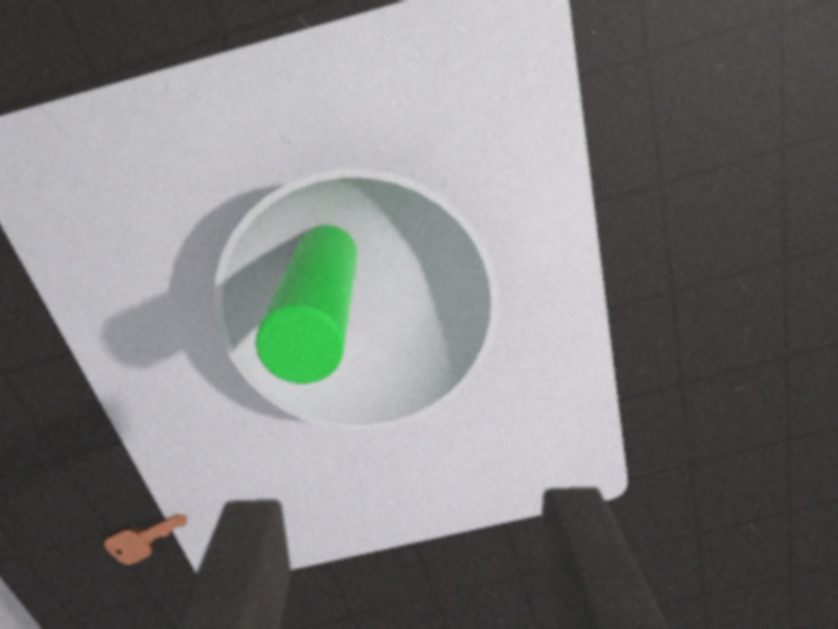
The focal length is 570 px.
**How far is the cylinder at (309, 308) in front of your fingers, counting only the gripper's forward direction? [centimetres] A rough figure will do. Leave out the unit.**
7

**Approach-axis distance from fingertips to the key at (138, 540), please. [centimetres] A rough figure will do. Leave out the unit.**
16

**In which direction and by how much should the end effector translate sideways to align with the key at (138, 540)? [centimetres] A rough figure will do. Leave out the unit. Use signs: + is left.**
+14

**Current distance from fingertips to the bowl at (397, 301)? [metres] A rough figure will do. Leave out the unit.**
0.16

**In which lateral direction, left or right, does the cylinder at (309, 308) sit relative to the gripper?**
left

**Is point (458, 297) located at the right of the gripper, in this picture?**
yep

